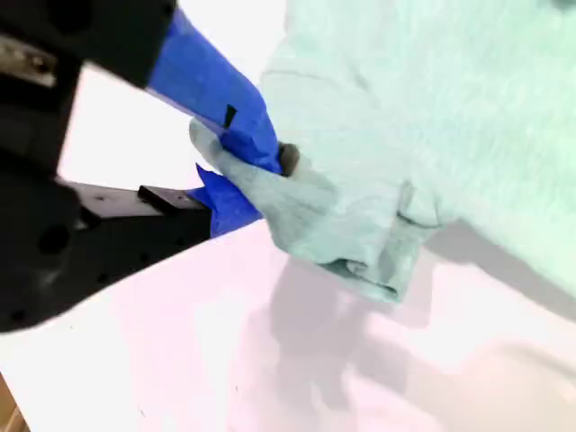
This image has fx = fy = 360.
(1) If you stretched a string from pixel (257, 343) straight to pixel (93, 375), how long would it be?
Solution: About 13.9 centimetres apart.
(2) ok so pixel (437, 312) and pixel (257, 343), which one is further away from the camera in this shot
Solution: Looks like pixel (257, 343).
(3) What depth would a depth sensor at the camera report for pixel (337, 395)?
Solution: Depth: 15.0 centimetres.
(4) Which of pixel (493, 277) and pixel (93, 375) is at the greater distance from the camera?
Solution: I'd go with pixel (93, 375).
